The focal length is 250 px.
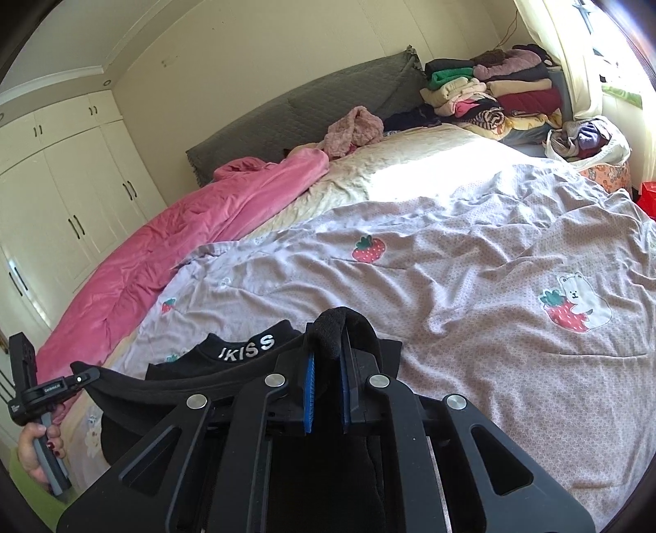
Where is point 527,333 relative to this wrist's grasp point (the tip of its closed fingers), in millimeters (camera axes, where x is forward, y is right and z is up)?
(36, 179, -22)

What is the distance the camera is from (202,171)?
1.988 meters

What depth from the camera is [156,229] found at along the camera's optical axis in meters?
0.979

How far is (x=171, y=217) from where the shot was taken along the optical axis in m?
1.015

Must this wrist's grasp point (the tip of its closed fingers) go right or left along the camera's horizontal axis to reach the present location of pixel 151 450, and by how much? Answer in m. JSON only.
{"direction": "left", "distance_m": 0.047}

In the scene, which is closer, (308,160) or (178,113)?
(308,160)

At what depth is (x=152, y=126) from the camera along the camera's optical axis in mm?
1917

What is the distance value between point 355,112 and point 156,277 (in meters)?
1.474

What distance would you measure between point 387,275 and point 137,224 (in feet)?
8.859

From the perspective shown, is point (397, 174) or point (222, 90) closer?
point (397, 174)

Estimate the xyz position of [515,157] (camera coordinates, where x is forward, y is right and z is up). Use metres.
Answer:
(0.484, 0.510, 0.301)

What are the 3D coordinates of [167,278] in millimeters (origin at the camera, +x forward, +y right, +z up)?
(746, -545, -33)

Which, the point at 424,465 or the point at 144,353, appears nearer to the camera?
the point at 424,465

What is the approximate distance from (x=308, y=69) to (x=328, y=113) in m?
0.518

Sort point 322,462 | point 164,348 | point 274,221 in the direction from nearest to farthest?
point 322,462 → point 164,348 → point 274,221

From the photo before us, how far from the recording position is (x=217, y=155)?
6.275 ft

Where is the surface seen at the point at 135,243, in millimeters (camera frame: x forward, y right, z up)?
(906, -871, 115)

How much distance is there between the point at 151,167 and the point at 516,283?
3175 mm

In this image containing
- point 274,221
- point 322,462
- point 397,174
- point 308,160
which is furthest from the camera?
point 308,160

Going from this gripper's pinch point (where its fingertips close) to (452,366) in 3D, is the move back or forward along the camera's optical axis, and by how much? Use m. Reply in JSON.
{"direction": "forward", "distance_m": 0.064}

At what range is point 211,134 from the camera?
197.1 cm

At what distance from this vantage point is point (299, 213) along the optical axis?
78.4 centimetres

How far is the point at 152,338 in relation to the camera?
47.6 cm

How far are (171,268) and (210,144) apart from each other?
1.680 metres

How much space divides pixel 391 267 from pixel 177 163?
268.6 centimetres

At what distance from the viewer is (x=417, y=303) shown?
0.269 metres

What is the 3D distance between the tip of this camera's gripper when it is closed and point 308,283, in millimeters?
267
